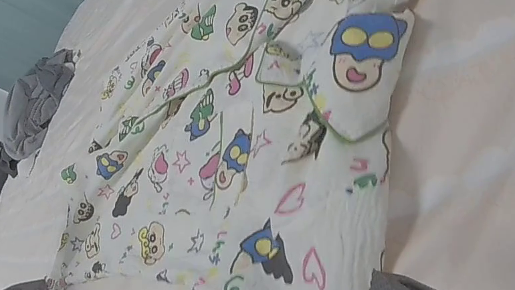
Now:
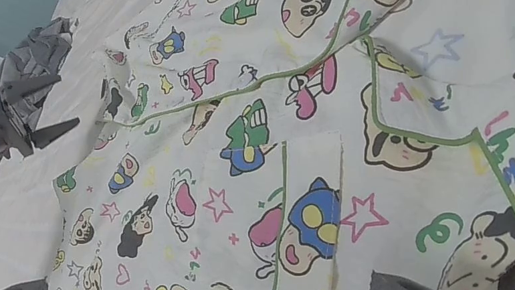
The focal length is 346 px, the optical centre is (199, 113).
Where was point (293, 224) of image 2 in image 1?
[224, 160]
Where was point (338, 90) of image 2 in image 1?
[252, 74]
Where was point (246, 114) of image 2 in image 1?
[202, 100]
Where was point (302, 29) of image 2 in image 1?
[237, 40]
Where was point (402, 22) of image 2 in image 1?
[293, 29]
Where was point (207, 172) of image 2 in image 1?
[175, 142]
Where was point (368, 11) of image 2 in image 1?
[271, 24]
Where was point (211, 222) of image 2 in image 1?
[177, 174]
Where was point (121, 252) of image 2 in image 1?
[115, 214]
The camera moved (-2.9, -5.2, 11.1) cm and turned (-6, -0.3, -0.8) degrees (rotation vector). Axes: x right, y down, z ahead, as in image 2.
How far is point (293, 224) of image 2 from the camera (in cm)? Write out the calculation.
In image 1: (224, 160)
Lens distortion: small
Without the rotation = (224, 160) rotated by (6, 0.3, 0.8) degrees = (225, 124)
Shift in y = 124 - 224 = -100 px
Pixels from centre = 124 - 113 = 11 px
Depth = (focal length × move down - pixels from centre × move ahead) / shift = (346 × (-5.2) - 11 × 11.1) / (-100) = (-1799.2 - 122.1) / (-100) = -1921.3 / (-100) = 19.2 cm
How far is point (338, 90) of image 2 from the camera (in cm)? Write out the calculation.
In image 1: (252, 74)
Lens distortion: too large to triangulate
Depth by eye ≈ 18.8 cm
